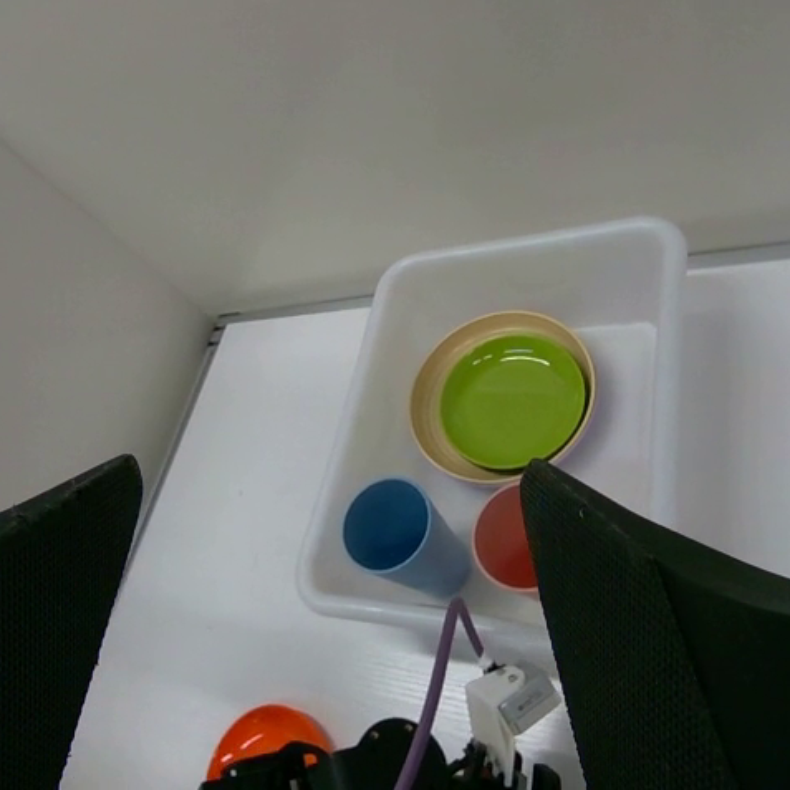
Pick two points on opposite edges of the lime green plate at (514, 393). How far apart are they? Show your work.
True span ≈ 15.1 cm
Opposite edges: (446, 434), (579, 368)
Span in the image = √((579 − 446)² + (434 − 368)²) = 148 px
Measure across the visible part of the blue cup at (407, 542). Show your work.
True span ≈ 8.0 cm
Opposite edges: (370, 572), (441, 517)
Span in the image = √((441 − 370)² + (572 − 517)²) = 90 px
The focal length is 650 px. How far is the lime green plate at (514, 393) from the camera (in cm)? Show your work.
Depth = focal length × true span / span in the image = 650 × 15.1 / 148 = 66.3 cm
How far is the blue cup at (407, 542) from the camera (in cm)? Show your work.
Depth = focal length × true span / span in the image = 650 × 8.0 / 90 = 57.8 cm
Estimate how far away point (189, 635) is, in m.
0.780
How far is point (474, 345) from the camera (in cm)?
72.4
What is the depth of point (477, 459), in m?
0.660
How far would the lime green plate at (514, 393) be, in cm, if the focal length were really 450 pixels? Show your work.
Depth = focal length × true span / span in the image = 450 × 15.1 / 148 = 45.9 cm
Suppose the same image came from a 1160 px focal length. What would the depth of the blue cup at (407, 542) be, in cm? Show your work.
Depth = focal length × true span / span in the image = 1160 × 8.0 / 90 = 103.1 cm
